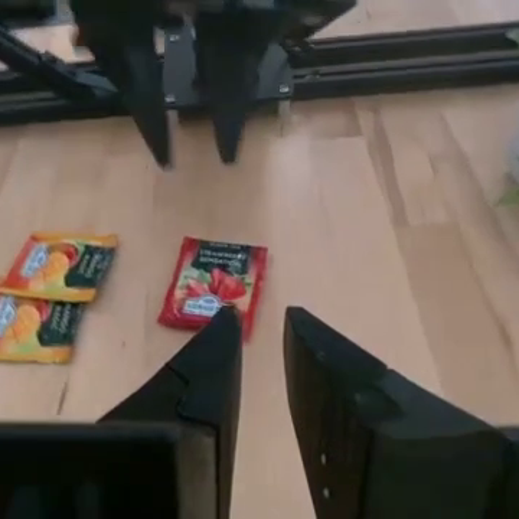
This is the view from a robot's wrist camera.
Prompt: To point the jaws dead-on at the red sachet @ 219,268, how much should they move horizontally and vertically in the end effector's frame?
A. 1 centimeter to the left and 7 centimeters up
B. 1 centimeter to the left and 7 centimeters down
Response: B. 1 centimeter to the left and 7 centimeters down

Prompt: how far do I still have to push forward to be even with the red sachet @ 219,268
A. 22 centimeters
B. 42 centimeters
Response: A. 22 centimeters

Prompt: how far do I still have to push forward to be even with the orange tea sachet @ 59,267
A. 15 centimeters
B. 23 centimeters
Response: B. 23 centimeters

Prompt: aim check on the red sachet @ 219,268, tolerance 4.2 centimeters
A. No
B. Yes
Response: A. No

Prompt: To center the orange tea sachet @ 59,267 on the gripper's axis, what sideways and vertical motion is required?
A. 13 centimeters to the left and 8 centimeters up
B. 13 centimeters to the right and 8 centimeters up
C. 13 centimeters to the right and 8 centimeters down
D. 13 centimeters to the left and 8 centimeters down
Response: D. 13 centimeters to the left and 8 centimeters down

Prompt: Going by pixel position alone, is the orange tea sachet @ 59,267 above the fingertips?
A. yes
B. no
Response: A. yes

